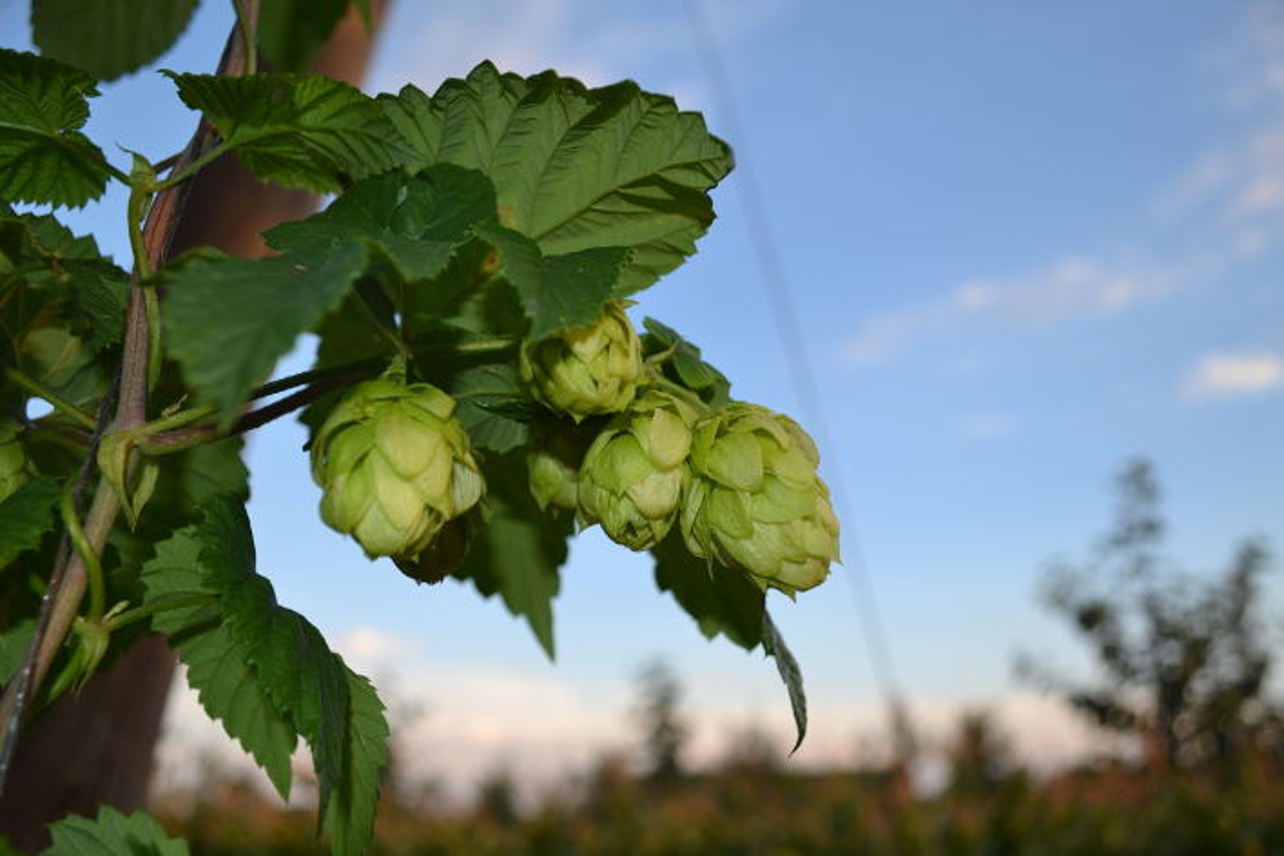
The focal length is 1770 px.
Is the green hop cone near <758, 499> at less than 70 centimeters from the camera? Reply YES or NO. YES
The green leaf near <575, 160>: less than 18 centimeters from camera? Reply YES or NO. NO
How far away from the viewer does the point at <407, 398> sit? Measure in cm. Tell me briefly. Around 31.4 centimeters.
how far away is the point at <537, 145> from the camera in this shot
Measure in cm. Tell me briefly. The camera is 35.5 centimeters from the point at <537, 145>.
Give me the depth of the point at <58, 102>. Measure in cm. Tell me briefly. Depth: 32.4 centimeters.
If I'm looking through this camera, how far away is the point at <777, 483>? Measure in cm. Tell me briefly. Estimated at 34.2 centimeters.
